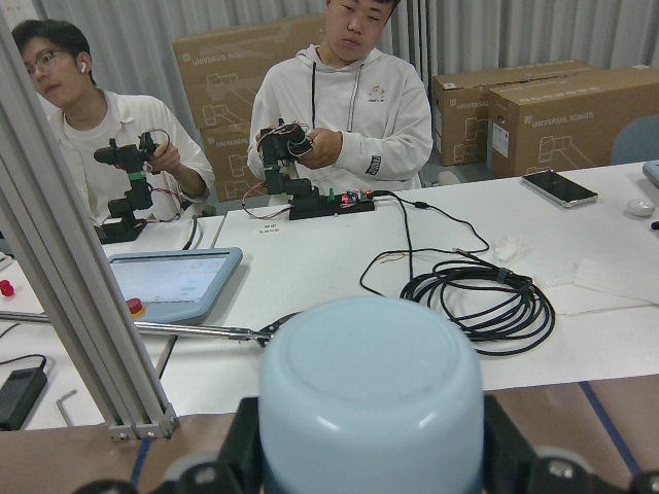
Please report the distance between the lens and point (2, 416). Maybe 63.6 cm.
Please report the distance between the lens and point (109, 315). Maybe 43.2 cm.
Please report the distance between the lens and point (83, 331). Maybe 43.8 cm.
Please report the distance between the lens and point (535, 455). Maybe 11.7 cm.
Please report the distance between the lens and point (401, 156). Maybe 138.5 cm.
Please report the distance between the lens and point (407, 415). Maybe 10.5 cm.
